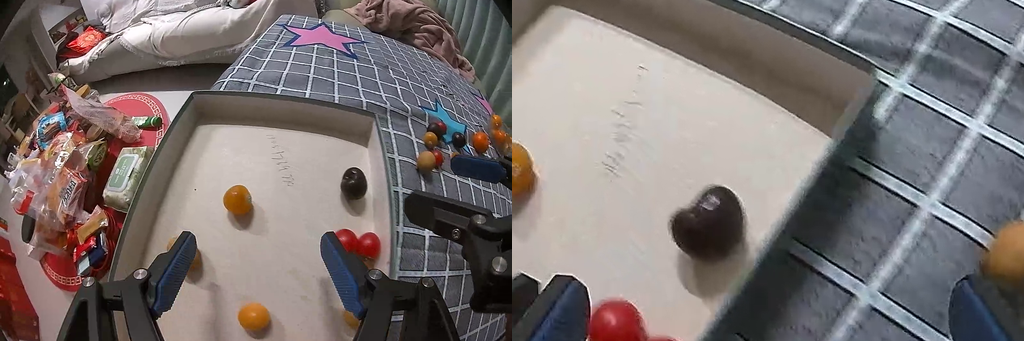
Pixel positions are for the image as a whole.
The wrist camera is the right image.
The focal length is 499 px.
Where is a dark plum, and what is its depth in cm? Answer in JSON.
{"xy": [706, 223], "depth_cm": 17.4}
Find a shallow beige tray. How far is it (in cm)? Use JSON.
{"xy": [700, 0], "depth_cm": 21.8}
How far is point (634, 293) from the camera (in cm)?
18.7
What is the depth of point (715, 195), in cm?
17.9
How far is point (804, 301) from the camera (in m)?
0.180
